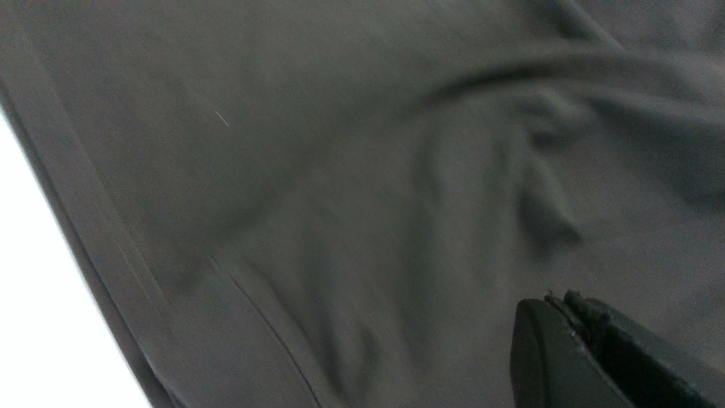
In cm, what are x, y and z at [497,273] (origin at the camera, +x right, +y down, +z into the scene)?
(7.3, 3.5, 28.3)

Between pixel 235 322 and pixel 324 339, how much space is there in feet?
0.150

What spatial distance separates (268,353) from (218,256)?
57mm

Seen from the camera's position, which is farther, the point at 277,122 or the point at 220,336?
the point at 277,122

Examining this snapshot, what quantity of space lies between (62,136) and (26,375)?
0.125 meters

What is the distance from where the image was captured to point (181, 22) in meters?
0.313

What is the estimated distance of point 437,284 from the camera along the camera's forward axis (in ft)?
0.909

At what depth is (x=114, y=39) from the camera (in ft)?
0.995

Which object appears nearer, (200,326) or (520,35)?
(200,326)

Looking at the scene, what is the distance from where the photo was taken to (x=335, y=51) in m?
0.320

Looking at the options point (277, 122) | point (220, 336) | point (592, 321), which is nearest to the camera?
point (592, 321)

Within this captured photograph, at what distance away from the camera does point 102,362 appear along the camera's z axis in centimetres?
25.1

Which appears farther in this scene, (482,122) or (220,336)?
(482,122)

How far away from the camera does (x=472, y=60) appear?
1.076ft

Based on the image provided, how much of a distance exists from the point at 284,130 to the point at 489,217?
0.129 m

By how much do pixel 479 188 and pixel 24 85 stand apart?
0.265 metres

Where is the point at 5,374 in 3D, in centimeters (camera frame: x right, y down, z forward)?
(-17.1, 7.8, 24.4)

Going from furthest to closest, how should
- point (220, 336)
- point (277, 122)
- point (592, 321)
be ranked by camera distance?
1. point (277, 122)
2. point (220, 336)
3. point (592, 321)

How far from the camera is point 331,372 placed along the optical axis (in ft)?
0.839

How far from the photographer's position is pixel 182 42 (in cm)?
30.9

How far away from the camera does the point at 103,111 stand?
28.8 centimetres

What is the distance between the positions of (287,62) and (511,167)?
0.150 metres

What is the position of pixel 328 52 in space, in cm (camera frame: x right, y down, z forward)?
(-2.2, -9.8, 31.9)
